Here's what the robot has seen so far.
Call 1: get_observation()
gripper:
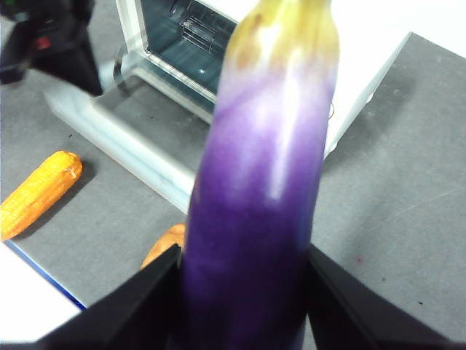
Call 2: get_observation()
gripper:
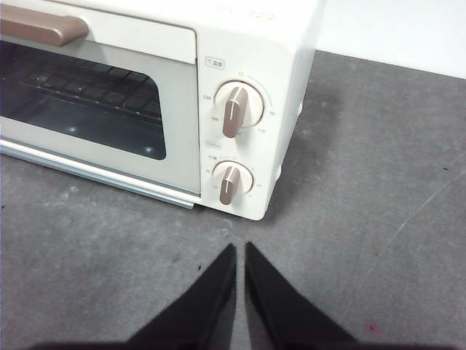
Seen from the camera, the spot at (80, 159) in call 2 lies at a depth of 34.8 centimetres.
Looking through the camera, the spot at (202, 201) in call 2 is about 32.4 centimetres away.
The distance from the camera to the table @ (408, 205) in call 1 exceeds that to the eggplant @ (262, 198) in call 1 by 41.6 centimetres.
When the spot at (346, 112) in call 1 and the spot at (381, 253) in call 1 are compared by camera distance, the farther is the spot at (381, 253) in call 1.
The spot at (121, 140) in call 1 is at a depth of 50.0 centimetres.
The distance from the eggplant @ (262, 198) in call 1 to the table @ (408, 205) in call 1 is 48.6 centimetres.
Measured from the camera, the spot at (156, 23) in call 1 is 52.3 centimetres away.
